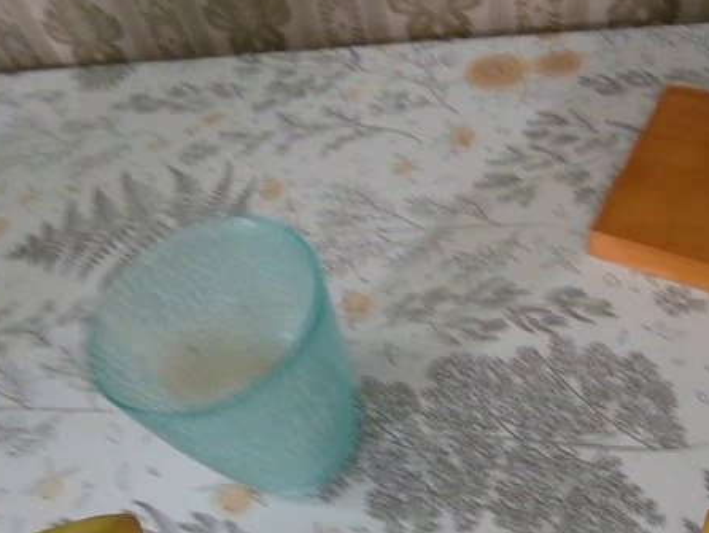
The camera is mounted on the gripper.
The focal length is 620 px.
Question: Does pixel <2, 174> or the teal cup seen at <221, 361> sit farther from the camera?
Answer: pixel <2, 174>

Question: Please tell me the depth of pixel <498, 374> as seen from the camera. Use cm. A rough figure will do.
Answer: about 27 centimetres

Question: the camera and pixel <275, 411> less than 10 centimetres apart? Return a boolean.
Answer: false

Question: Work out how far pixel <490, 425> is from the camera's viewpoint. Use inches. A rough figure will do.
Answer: about 10 inches

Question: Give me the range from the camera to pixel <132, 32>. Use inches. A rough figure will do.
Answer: about 20 inches

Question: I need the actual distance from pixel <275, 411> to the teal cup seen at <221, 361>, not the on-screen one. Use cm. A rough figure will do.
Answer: about 7 centimetres

